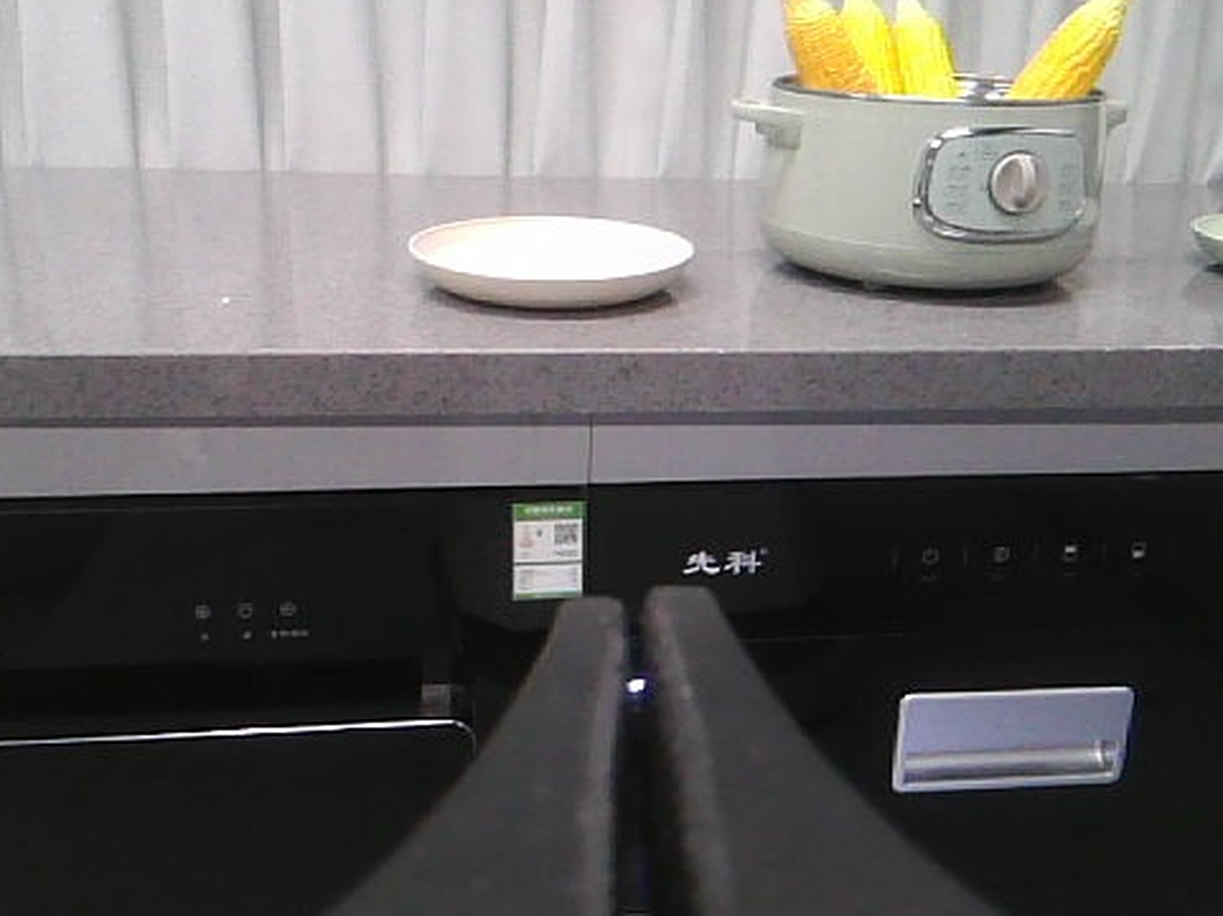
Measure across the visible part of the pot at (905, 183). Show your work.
Actual span ≈ 22.6 cm
Edge pixels: (764, 183), (1099, 183)
Apparent span = 1099 − 764 = 335 px
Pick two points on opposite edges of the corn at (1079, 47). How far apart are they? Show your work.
Actual span ≈ 4.3 cm
Edge pixels: (1056, 28), (1103, 67)
Apparent span = √((1103 − 1056)² + (67 − 28)²) = 61 px
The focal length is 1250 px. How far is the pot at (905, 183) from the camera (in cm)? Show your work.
Depth = focal length × actual span / apparent span = 1250 × 22.6 / 335 = 84.3 cm
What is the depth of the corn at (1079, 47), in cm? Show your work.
Depth = focal length × actual span / apparent span = 1250 × 4.3 / 61 = 88.1 cm
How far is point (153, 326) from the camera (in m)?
0.742
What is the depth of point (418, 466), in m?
0.737
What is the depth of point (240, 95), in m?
1.265
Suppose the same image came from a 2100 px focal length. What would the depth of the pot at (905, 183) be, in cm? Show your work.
Depth = focal length × actual span / apparent span = 2100 × 22.6 / 335 = 141.7 cm
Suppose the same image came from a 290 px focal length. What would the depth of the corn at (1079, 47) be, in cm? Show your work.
Depth = focal length × actual span / apparent span = 290 × 4.3 / 61 = 20.4 cm
